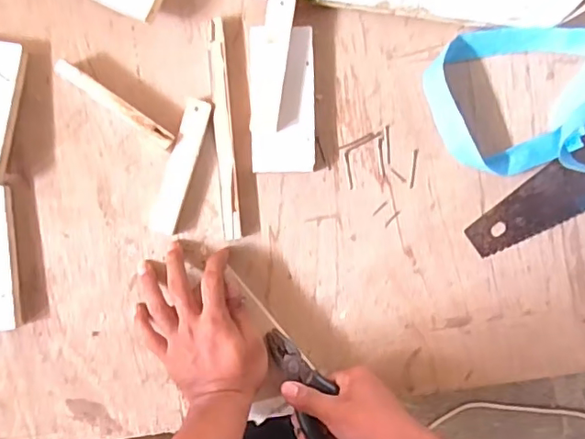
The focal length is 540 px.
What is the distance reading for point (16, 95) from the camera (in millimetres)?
544

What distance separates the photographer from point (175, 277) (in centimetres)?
53.6

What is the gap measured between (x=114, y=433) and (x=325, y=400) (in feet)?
0.746

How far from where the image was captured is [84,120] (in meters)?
0.560

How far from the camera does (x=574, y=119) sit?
21.14 inches

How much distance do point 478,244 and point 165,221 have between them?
331 millimetres

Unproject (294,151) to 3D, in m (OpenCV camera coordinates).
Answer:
(0.002, -0.069, 0.554)

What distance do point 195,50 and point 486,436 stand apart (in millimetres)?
1167

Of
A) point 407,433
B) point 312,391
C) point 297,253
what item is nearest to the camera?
point 407,433

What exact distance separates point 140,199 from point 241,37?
0.669 ft

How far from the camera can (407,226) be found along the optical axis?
0.583 m

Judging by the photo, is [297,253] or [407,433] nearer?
[407,433]

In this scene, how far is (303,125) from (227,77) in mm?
96

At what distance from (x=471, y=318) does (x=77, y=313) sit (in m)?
0.415

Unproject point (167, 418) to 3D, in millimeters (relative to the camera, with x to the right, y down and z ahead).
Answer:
(-132, 209, 571)

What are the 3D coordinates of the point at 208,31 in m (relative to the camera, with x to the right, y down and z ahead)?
(-0.087, -0.196, 0.553)

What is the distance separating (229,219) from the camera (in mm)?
560

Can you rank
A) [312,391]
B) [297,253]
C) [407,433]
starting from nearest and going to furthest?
1. [407,433]
2. [312,391]
3. [297,253]

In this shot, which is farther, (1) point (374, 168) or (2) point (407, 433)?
(1) point (374, 168)

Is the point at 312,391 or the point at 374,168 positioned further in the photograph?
the point at 374,168

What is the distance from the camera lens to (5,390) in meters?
0.555

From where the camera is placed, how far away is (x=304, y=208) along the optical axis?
0.577 metres

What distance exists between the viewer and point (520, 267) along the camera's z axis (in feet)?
1.928
